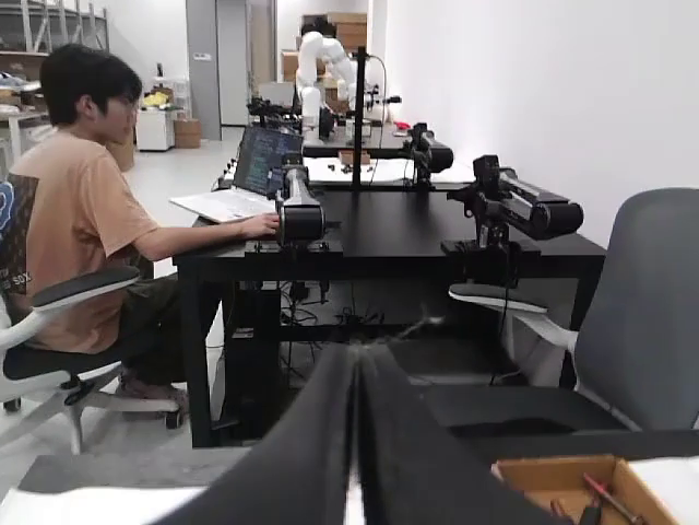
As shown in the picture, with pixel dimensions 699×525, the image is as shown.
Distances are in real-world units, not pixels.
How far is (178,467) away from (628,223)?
44.06 inches

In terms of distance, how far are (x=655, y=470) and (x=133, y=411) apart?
5.924ft

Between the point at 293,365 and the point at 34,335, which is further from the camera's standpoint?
the point at 293,365

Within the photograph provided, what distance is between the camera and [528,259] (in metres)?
1.493

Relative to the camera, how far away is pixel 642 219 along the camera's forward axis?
1.253 metres

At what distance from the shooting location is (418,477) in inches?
2.72

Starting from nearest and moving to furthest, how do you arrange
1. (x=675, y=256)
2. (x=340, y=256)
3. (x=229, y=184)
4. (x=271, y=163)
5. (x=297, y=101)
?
(x=675, y=256), (x=340, y=256), (x=271, y=163), (x=229, y=184), (x=297, y=101)

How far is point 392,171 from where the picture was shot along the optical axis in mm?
2622

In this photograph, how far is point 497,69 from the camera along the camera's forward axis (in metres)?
2.407

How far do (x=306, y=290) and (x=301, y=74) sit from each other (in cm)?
125.5

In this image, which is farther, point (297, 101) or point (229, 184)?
point (297, 101)

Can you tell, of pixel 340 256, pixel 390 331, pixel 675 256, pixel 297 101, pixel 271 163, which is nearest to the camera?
pixel 675 256

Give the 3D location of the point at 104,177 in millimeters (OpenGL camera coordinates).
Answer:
(-636, 158, -1404)

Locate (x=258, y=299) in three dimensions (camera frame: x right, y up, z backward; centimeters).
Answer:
(-37.1, -24.2, -216.9)

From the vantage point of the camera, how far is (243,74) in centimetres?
647.6

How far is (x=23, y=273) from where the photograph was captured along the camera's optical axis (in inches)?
57.53

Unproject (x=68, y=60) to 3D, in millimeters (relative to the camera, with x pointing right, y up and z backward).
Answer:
(-739, 467, -1427)

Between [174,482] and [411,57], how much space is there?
398.2 centimetres

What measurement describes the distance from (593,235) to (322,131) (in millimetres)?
1992

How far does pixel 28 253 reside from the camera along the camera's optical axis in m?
1.443

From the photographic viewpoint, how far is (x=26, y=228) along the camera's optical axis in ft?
4.705

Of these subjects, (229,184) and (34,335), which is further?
(229,184)

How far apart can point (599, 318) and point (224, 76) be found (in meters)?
5.969
